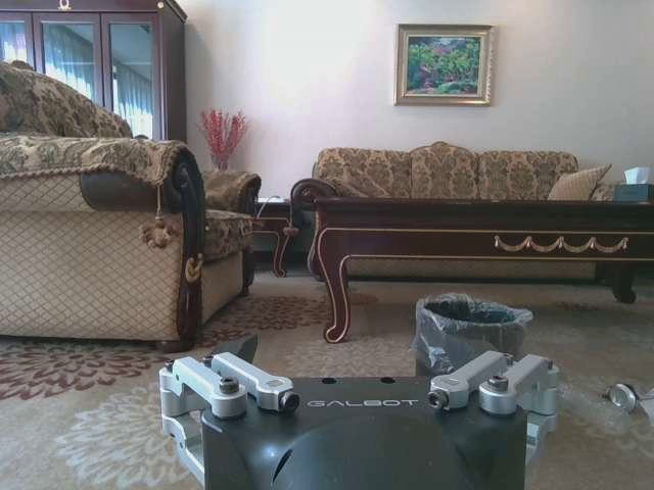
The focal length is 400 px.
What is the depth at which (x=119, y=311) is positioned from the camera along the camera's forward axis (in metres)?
1.24

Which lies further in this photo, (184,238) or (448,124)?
(448,124)

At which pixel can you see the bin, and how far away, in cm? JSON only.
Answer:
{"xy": [471, 328], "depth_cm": 75.3}

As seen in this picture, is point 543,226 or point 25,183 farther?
point 543,226

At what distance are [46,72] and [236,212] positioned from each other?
7.702 ft

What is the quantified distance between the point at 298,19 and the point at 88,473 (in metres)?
3.51

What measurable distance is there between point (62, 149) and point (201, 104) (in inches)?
100.65

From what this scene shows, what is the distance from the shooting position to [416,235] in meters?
1.37

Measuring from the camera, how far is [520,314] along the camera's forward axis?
0.83m

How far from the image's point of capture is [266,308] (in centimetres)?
188.4

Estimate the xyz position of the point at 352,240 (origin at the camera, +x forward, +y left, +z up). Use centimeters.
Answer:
(137.7, -7.8, 3.8)

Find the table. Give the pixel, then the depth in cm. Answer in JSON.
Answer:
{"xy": [480, 227], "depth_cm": 136.1}

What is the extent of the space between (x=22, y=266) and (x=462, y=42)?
133.83 inches

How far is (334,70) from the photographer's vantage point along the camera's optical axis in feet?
11.02

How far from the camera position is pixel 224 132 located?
333.6 cm

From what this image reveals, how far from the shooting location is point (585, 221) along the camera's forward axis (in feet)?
4.41

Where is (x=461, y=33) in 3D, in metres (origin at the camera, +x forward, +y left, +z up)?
(3.284, -1.086, 1.797)

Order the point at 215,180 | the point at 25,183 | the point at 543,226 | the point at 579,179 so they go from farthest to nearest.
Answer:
the point at 579,179 → the point at 215,180 → the point at 543,226 → the point at 25,183

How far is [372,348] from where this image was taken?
4.489 feet
